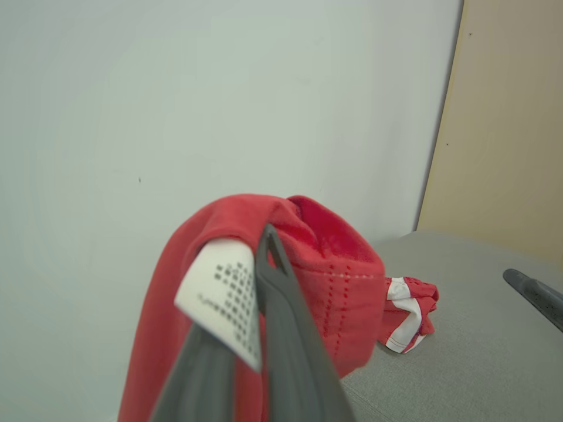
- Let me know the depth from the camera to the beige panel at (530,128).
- I'd say 121.6cm.
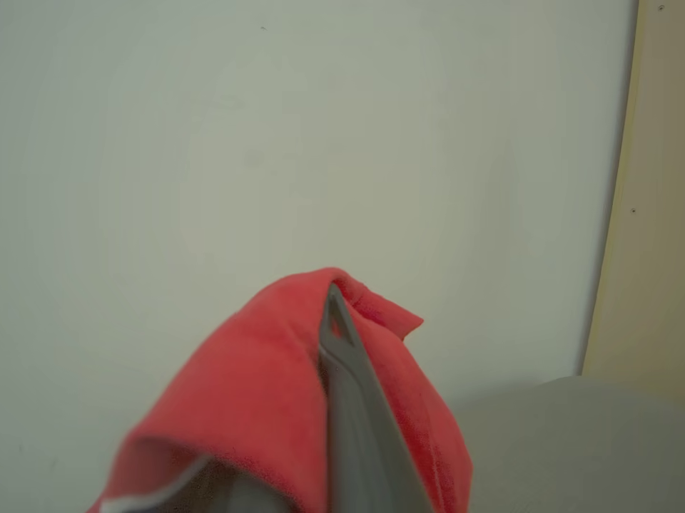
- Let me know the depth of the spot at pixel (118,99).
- I'd say 39.2cm.
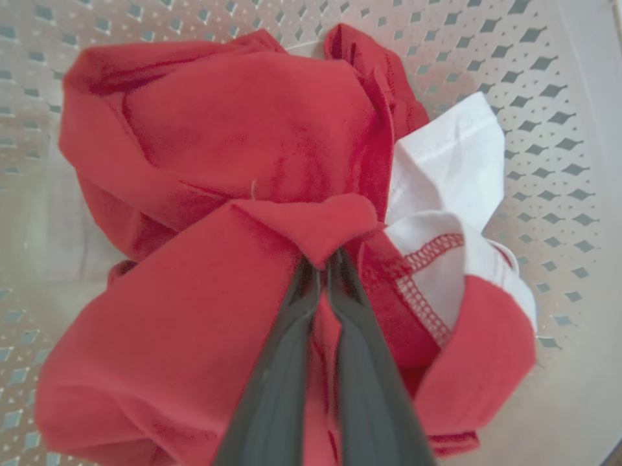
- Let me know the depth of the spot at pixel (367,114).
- I'd say 15.7cm.
